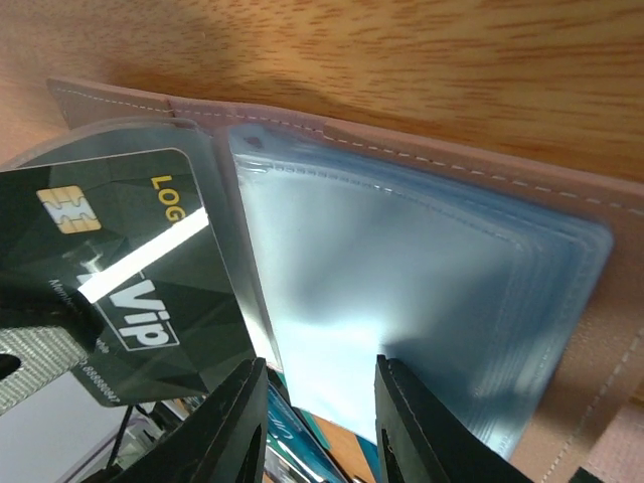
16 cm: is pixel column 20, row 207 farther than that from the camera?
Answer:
No.
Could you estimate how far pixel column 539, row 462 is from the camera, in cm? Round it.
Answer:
About 9 cm.
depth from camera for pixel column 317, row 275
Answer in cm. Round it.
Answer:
About 9 cm.
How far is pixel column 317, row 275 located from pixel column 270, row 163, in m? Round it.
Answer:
About 0.03 m.
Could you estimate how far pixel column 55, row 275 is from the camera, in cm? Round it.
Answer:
About 9 cm.
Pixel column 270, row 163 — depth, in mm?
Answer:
About 77 mm.
